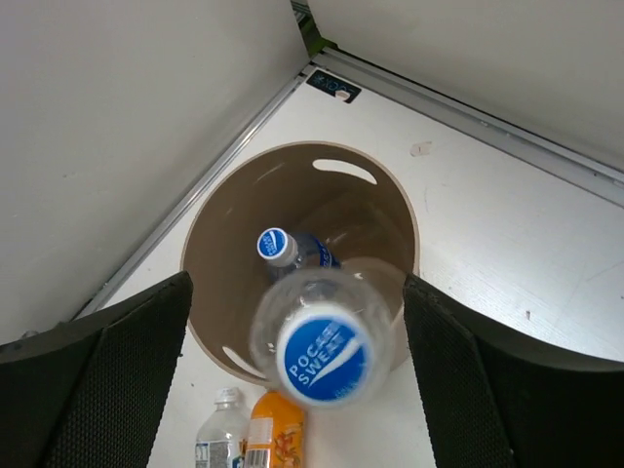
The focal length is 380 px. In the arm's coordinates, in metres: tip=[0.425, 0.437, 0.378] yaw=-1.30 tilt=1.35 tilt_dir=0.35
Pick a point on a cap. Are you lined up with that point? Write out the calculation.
Cap: at (276, 244)
Spot straight below the gripper: (406, 376)
Offset right in the image ≈ -0.074 m
Offset up in the image ≈ 0.088 m
Image right, in the arm's axes = (cos(yaw), sin(yaw)) = (cos(-1.30), sin(-1.30)) = (0.267, -0.964)
Image up, in the arm's axes = (-sin(yaw), cos(yaw)) = (0.964, 0.267)
Move = offset right * image right + offset up * image up = -0.074 * (0.267, -0.964) + 0.088 * (0.964, 0.267) = (0.065, 0.095) m
Goal = tip + move = (0.425, 0.437) + (0.065, 0.095) = (0.490, 0.532) m
Distance to move = sqrt(0.065^2 + 0.095^2) = 0.115 m
Lined up (within 0.02 m)? 0.115 >= 0.02, so no
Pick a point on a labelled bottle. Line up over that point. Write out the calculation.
Labelled bottle: at (221, 436)
Spot straight below the gripper: (406, 376)
Offset right in the image ≈ -0.208 m
Offset up in the image ≈ -0.065 m
Image right, in the arm's axes = (cos(yaw), sin(yaw)) = (cos(-1.30), sin(-1.30)) = (0.267, -0.964)
Image up, in the arm's axes = (-sin(yaw), cos(yaw)) = (0.964, 0.267)
Move = offset right * image right + offset up * image up = -0.208 * (0.267, -0.964) + (-0.065) * (0.964, 0.267) = (-0.118, 0.183) m
Goal = tip + move = (0.425, 0.437) + (-0.118, 0.183) = (0.307, 0.620) m
Distance to move = sqrt((-0.118)^2 + 0.183^2) = 0.218 m
Lined up before the move (within 0.02 m)? 0.218 >= 0.02, so no
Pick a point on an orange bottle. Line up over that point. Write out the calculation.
Orange bottle: at (276, 426)
Spot straight below the gripper: (406, 376)
Offset right in the image ≈ -0.139 m
Offset up in the image ≈ -0.054 m
Image right, in the arm's axes = (cos(yaw), sin(yaw)) = (cos(-1.30), sin(-1.30)) = (0.267, -0.964)
Image up, in the arm's axes = (-sin(yaw), cos(yaw)) = (0.964, 0.267)
Move = offset right * image right + offset up * image up = -0.139 * (0.267, -0.964) + (-0.054) * (0.964, 0.267) = (-0.089, 0.120) m
Goal = tip + move = (0.425, 0.437) + (-0.089, 0.120) = (0.336, 0.557) m
Distance to move = sqrt((-0.089)^2 + 0.120^2) = 0.149 m
Lined up before the move (within 0.02 m)? 0.149 >= 0.02, so no
